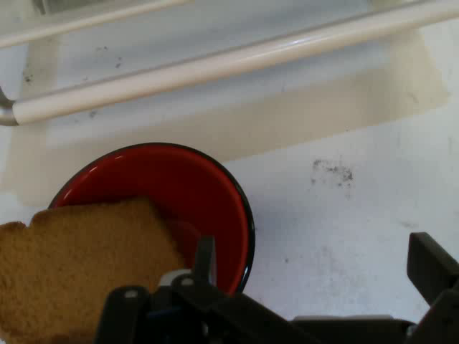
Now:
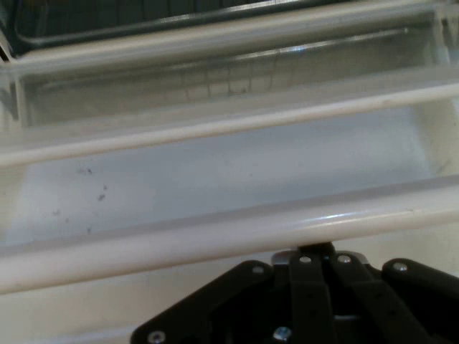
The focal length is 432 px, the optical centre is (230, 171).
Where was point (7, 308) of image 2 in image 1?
[62, 144]
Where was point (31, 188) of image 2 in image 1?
[62, 63]
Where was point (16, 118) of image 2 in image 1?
[42, 11]
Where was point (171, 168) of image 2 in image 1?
[170, 40]
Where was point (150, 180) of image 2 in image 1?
[154, 50]
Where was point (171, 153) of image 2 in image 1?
[168, 29]
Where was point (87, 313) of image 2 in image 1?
[122, 141]
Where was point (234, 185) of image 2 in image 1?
[220, 47]
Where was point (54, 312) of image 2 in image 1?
[97, 143]
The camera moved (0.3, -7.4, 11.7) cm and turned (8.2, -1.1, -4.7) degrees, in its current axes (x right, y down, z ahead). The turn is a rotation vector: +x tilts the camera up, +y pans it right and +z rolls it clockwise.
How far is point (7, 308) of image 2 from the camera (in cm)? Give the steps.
Match in image 1: (62, 144)
Lens distortion: small
With the camera's turn undone = (62, 144) rotated by (-8.2, 1.1, 4.7) degrees = (72, 193)
Parallax in y = 193 - 308 = -115 px
Pixels from centre = 193 - 171 = 22 px
Depth = (focal length · move down - pixels from centre · move ahead) / parallax = (432 · (-7.4) - 22 · 11.7) / (-115) = (-3196.8 - 257.4) / (-115) = -3454.2 / (-115) = 30.0 cm
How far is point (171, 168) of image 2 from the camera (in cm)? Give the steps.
Match in image 1: (170, 40)
Lens distortion: small
With the camera's turn undone = (170, 40) rotated by (-8.2, 1.1, 4.7) degrees = (188, 101)
Parallax in y = 101 - 168 = -67 px
Pixels from centre = 101 - 171 = -70 px
Depth = (focal length · move down - pixels from centre · move ahead) / parallax = (432 · (-7.4) - (-70) · 11.7) / (-67) = (-3196.8 - (-819)) / (-67) = -2377.8 / (-67) = 35.5 cm
